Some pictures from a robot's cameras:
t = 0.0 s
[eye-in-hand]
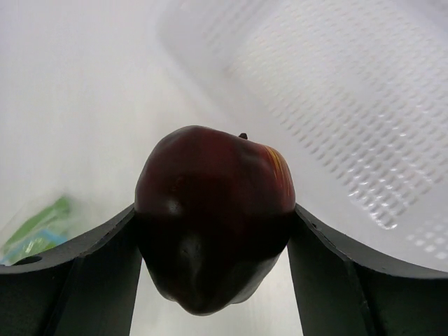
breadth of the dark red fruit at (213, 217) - 6.8 cm
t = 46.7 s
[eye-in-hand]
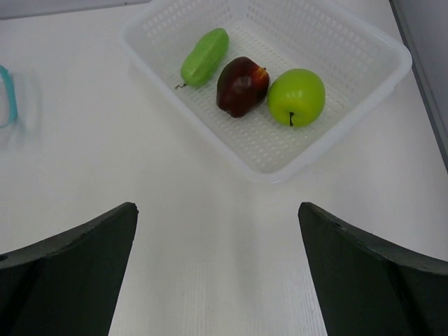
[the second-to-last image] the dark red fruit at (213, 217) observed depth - 10.1 cm
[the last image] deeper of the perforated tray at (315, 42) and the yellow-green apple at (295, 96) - the perforated tray
